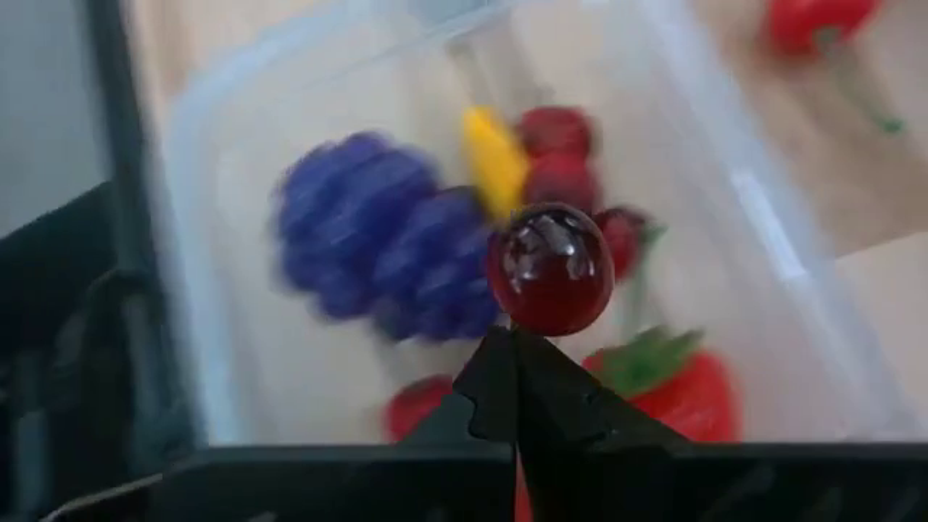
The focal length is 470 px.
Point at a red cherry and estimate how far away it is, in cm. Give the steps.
Location: (556, 129)
Edge pixels: (518, 130), (592, 132)
Apparent size = √((592 − 518)² + (132 − 130)²) = 74 px
Physical size ≈ 2.0 cm
Distance from the camera = focal length × physical size ÷ apparent size = 470 × 2.0 ÷ 74 = 12.7 cm
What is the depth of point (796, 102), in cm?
13.5
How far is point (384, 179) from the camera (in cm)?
10.4
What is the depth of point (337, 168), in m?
0.104
